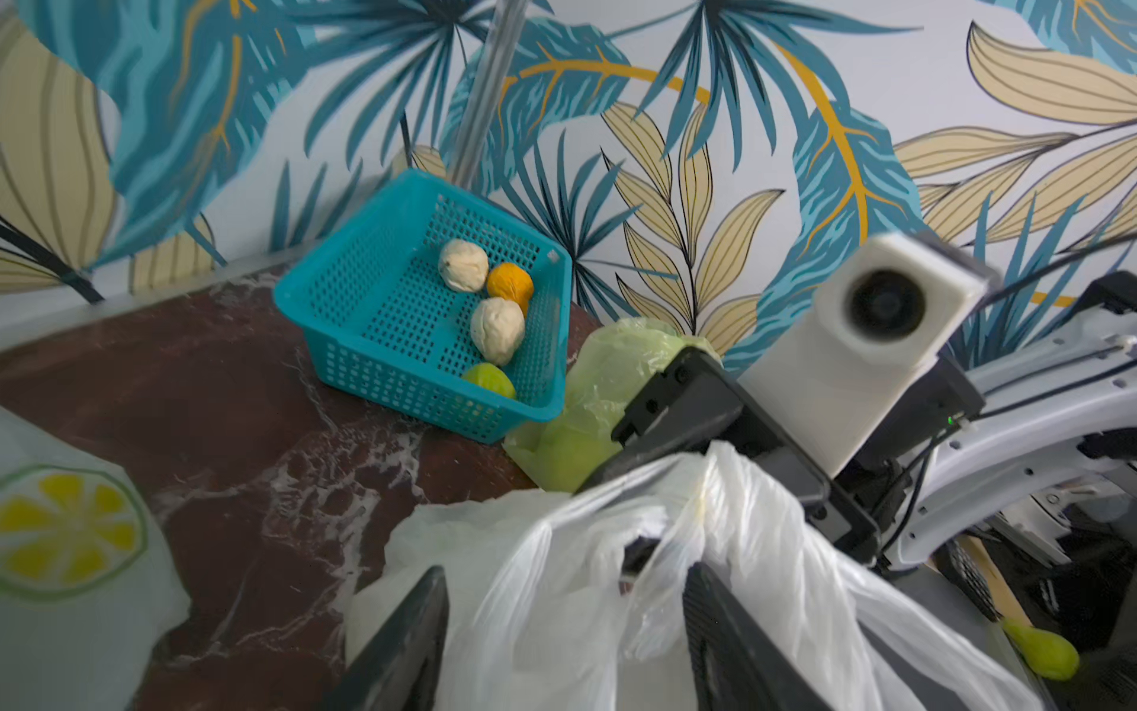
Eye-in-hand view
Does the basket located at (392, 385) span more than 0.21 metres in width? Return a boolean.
True
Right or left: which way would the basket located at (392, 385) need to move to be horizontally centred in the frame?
Right.
